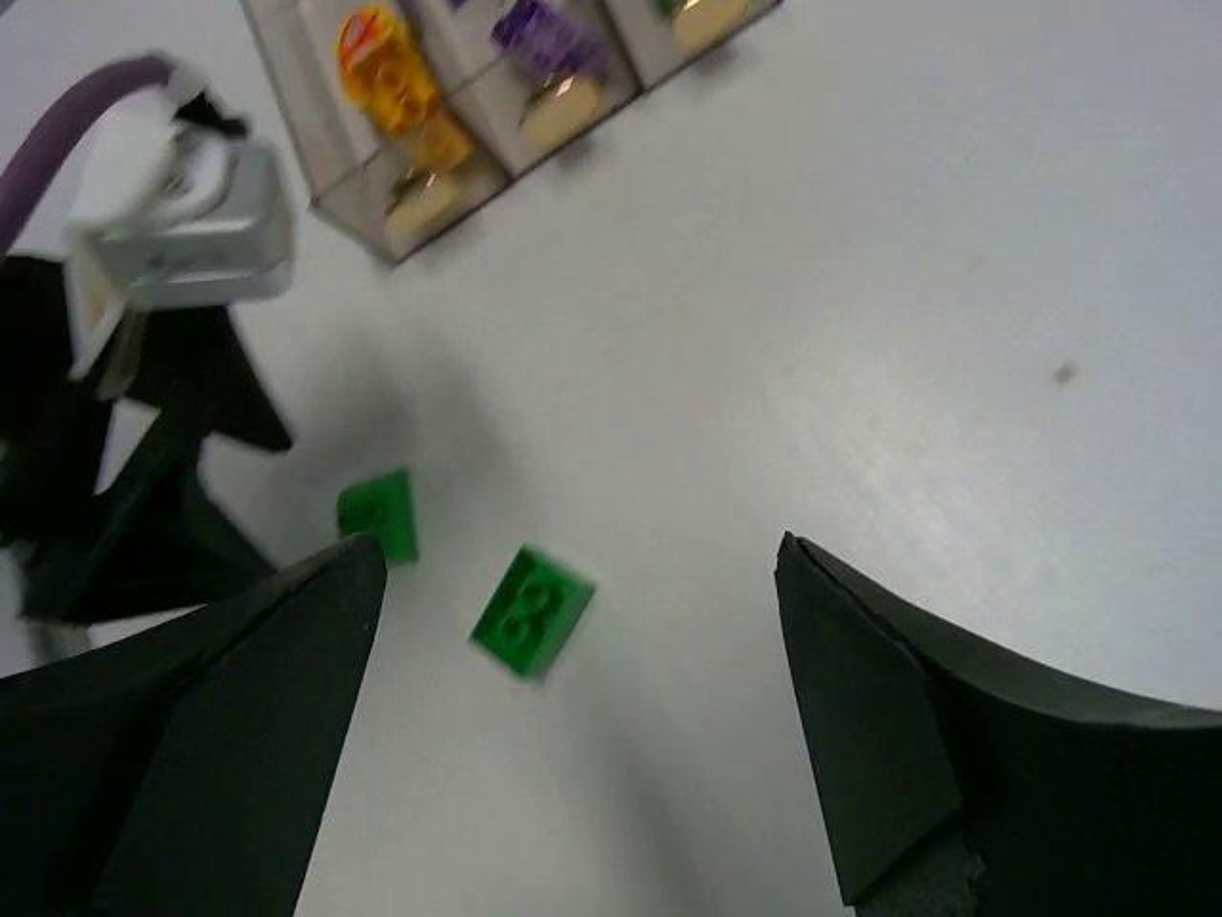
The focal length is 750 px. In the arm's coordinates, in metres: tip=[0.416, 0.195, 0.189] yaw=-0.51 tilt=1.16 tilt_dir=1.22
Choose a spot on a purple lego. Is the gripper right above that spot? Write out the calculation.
Purple lego: at (554, 46)
Where the gripper would land: (732, 608)
Gap right in the image ≈ -0.075 m
Gap up in the image ≈ 0.271 m
Image right, in the arm's axes = (cos(yaw), sin(yaw)) = (cos(-0.51), sin(-0.51)) = (0.873, -0.488)
Image up, in the arm's axes = (-sin(yaw), cos(yaw)) = (0.488, 0.873)
Move = gap right * image right + gap up * image up = -0.075 * (0.873, -0.488) + 0.271 * (0.488, 0.873) = (0.067, 0.273) m
New position = tip + move = (0.416, 0.195) + (0.067, 0.273) = (0.483, 0.468) m
Distance to move = sqrt(0.067^2 + 0.273^2) = 0.281 m
Lined up (within 0.02 m)? 0.281 >= 0.02, so no
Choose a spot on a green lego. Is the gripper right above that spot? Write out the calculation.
Green lego: at (531, 612)
Where the gripper would land: (732, 608)
Gap right in the image ≈ -0.082 m
Gap up in the image ≈ -0.002 m
Image right, in the arm's axes = (cos(yaw), sin(yaw)) = (cos(-0.51), sin(-0.51)) = (0.873, -0.488)
Image up, in the arm's axes = (-sin(yaw), cos(yaw)) = (0.488, 0.873)
Move = gap right * image right + gap up * image up = -0.082 * (0.873, -0.488) + (-0.002) * (0.488, 0.873) = (-0.073, 0.038) m
New position = tip + move = (0.416, 0.195) + (-0.073, 0.038) = (0.343, 0.233) m
Distance to move = sqrt((-0.073)^2 + 0.038^2) = 0.082 m
Lined up (within 0.02 m)? 0.082 >= 0.02, so no
